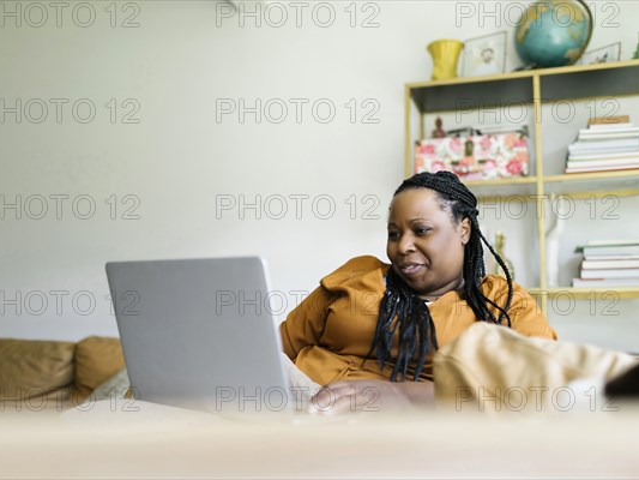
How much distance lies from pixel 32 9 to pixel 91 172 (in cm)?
100

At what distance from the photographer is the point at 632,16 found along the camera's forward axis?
2857 mm

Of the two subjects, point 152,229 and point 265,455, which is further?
point 152,229

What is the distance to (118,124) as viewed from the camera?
3647 mm

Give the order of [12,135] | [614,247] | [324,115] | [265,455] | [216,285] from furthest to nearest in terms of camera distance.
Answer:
[12,135], [324,115], [614,247], [216,285], [265,455]

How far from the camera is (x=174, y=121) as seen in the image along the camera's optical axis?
352cm

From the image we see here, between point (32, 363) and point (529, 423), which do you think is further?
point (32, 363)

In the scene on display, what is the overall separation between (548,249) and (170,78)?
78.1 inches

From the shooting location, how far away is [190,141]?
3487 mm

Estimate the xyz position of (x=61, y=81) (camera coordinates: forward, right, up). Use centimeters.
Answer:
(379, -135, 83)

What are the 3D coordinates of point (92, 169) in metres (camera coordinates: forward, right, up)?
(3.67, -1.15, 0.36)

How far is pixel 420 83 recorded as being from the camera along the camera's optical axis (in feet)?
9.32

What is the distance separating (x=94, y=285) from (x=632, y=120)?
101 inches

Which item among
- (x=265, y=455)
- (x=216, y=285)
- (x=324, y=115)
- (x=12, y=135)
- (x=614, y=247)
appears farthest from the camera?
(x=12, y=135)

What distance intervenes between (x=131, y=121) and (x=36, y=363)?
124 cm

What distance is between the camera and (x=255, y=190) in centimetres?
333

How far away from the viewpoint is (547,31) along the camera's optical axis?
2.72 m

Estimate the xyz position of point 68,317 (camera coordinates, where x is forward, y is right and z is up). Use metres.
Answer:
(3.58, -1.24, -0.38)

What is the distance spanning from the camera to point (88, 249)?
3.62 m

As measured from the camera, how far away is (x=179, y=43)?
3.55 metres

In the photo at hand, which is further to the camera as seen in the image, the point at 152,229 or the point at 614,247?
the point at 152,229

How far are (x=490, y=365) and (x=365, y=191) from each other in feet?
8.19

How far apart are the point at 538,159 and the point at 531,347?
2.16 metres
